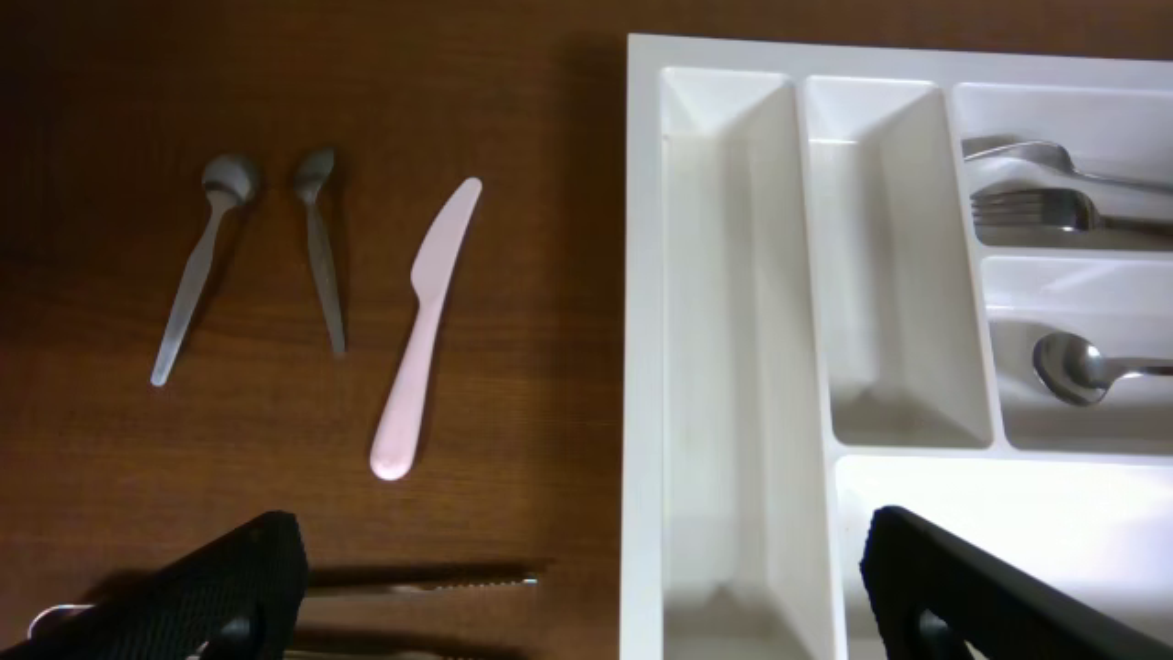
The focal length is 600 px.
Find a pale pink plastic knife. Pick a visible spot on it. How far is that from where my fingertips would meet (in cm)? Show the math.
Where the fingertips would meet: at (581, 542), depth ≈ 9.5 cm
Pale pink plastic knife: at (396, 437), depth ≈ 30.4 cm
Forward = object depth - fingertip depth = 30.4 - 9.5 = 20.9 cm
Right of the fingertips ≈ -9.6 cm
Down from the fingertips ≈ 2.0 cm
Straight-line distance = sqrt(forward^2 + right^2 + down^2) = sqrt(20.9^2 + (-9.6)^2 + 2.0^2) = 23.1 cm
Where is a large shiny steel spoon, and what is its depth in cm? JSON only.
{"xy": [1076, 373], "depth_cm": 32.5}
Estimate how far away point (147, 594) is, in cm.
6.6
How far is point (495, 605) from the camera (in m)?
0.289
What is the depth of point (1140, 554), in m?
0.306
